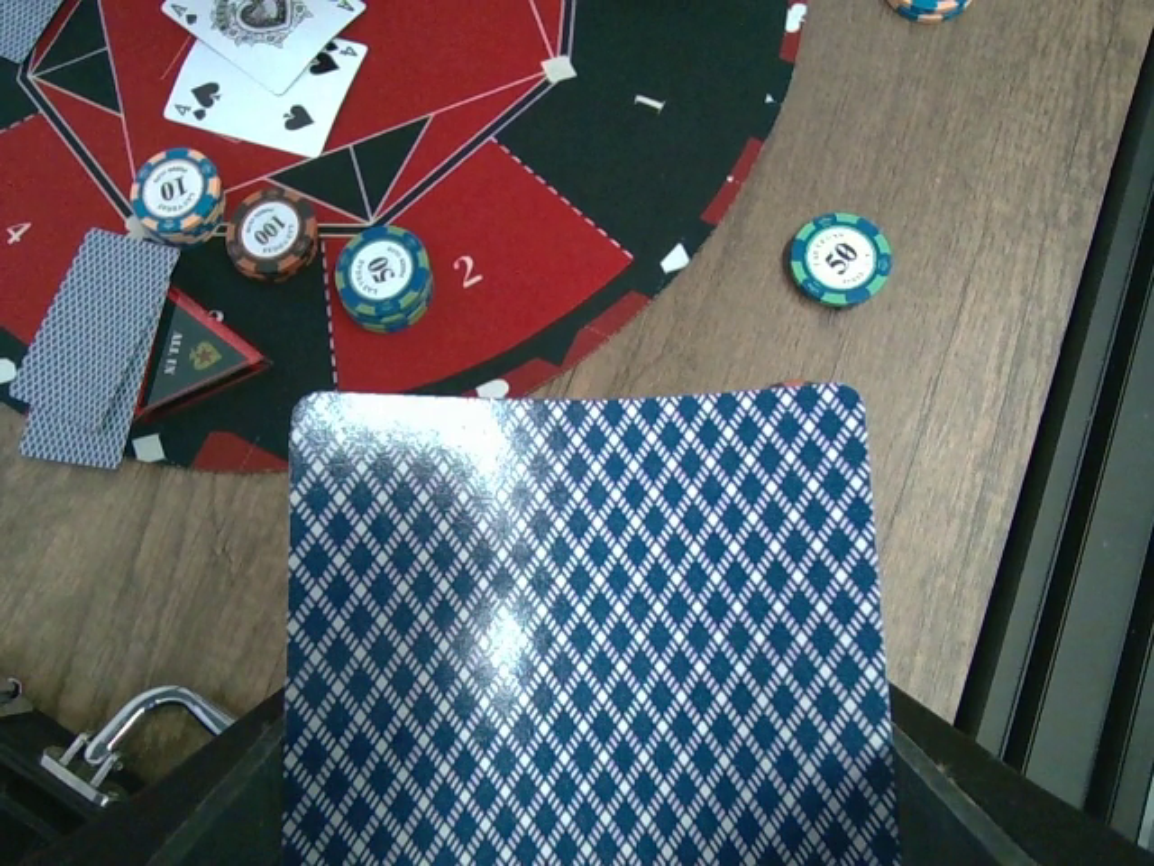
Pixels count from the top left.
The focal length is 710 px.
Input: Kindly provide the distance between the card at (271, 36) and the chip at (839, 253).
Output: About 28.3 centimeters
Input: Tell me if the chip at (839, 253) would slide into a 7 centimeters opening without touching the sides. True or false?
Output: True
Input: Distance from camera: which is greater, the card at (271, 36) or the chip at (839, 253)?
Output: The card
